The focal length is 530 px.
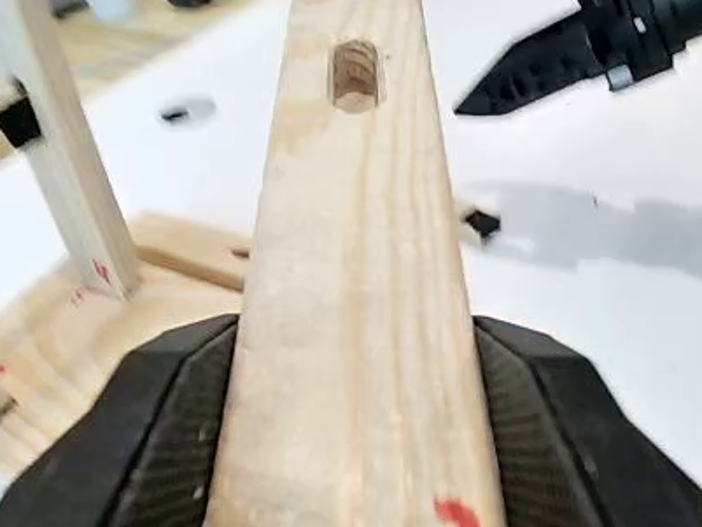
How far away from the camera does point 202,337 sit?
82mm

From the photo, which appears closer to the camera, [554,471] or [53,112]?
[554,471]

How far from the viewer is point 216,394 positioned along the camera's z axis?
3.06 inches

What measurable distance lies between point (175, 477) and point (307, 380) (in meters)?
0.025

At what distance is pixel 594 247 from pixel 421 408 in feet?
0.960

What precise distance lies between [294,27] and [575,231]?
256mm

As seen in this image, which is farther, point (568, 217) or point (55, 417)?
point (568, 217)

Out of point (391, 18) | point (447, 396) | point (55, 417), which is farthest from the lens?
point (55, 417)

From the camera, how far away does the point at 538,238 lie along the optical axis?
1.130 ft

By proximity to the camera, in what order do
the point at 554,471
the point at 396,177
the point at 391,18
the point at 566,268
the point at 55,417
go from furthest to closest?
the point at 566,268 → the point at 55,417 → the point at 391,18 → the point at 396,177 → the point at 554,471

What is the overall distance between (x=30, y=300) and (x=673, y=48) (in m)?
0.373

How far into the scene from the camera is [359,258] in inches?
3.97

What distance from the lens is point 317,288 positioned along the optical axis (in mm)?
96

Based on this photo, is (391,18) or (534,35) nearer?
(391,18)

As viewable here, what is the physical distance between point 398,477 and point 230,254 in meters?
0.281

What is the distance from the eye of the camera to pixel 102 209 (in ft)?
0.939

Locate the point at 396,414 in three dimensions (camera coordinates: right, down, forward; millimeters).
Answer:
(7, 23, 78)

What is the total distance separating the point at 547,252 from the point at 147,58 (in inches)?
21.48

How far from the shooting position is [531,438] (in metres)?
0.065

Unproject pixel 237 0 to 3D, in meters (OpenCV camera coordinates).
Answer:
(-0.156, -0.358, 0.775)

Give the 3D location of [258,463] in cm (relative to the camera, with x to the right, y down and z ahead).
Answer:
(-1.3, 2.9, 7.3)

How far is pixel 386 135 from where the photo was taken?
0.406ft

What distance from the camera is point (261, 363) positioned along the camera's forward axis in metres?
0.085
